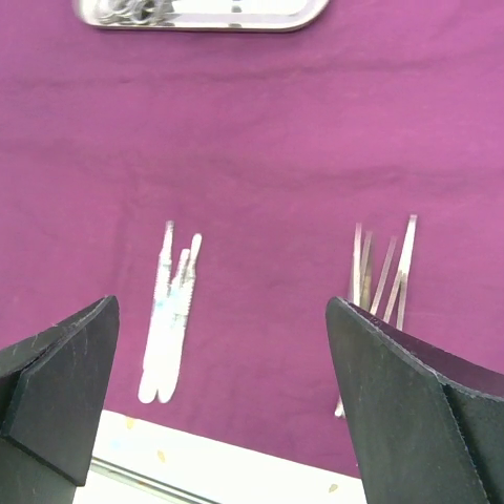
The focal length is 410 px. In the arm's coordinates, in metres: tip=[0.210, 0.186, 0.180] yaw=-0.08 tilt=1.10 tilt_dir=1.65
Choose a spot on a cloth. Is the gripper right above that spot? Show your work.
Cloth: at (62, 135)
Where the gripper would land: (292, 326)
Offset right in the picture ≈ -0.210 m
Offset up in the picture ≈ 0.178 m
Picture right, in the arm's axes = (cos(yaw), sin(yaw)) = (cos(-0.08), sin(-0.08)) = (0.997, -0.080)
Picture up, in the arm's axes = (-sin(yaw), cos(yaw)) = (0.080, 0.997)
Move = offset right · picture right + offset up · picture up = -0.210 · (0.997, -0.080) + 0.178 · (0.080, 0.997) = (-0.195, 0.194) m
Goal = tip + move = (0.210, 0.186) + (-0.195, 0.194) = (0.015, 0.380) m
Length of the move = √((-0.195)² + 0.194²) = 0.275 m
Lined up (within 0.02 m)? 0.275 ≥ 0.02, so no
